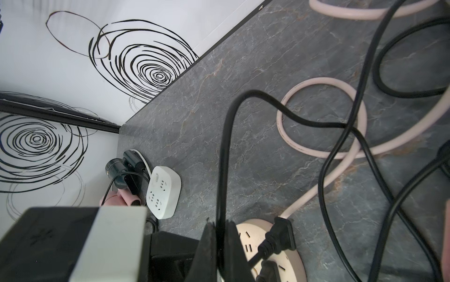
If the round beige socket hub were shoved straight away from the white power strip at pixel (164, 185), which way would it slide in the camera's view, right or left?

right

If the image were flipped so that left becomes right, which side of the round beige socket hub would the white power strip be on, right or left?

right

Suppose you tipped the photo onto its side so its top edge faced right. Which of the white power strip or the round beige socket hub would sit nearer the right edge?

the white power strip

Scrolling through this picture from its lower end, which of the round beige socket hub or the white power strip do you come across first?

the round beige socket hub

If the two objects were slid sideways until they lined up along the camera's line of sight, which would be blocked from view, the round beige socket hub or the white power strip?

the white power strip

